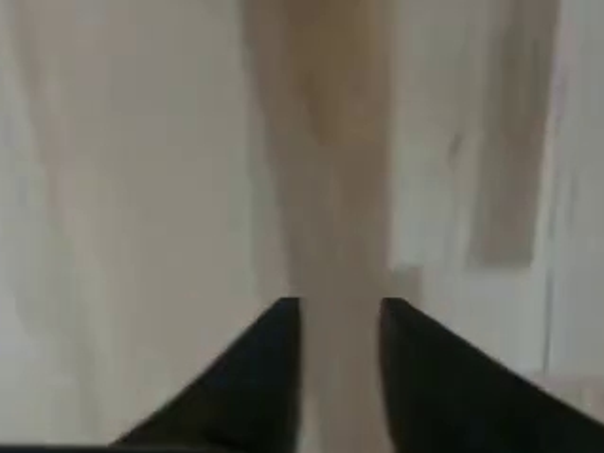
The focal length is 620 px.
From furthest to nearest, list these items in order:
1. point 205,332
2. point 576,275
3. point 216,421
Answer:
point 205,332 > point 576,275 > point 216,421

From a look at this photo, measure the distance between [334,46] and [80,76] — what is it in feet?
0.258

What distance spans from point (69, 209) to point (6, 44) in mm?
55

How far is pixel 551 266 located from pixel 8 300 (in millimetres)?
188

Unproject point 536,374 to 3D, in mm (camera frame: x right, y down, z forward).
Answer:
(80, 50, 209)

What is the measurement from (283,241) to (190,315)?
0.146ft

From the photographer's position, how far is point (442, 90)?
0.177m

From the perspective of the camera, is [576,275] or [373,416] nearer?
[576,275]

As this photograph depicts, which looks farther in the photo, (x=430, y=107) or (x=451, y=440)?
(x=430, y=107)

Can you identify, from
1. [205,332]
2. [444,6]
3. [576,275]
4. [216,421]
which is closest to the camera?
[216,421]

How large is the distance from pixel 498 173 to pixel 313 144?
0.056m

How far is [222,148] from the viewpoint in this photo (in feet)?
0.626

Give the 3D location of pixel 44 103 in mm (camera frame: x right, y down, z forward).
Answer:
(-81, -39, 191)

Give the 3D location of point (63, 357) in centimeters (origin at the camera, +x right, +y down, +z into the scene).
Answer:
(-8.9, 4.9, 22.8)

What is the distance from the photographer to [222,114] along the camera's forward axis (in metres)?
0.187

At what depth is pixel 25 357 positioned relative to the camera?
23.0 centimetres

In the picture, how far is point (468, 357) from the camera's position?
0.081m

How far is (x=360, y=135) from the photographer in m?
0.185

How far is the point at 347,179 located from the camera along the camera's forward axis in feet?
0.625

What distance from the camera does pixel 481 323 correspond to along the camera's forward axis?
204mm

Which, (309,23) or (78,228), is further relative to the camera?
(78,228)

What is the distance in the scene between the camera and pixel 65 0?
179 millimetres
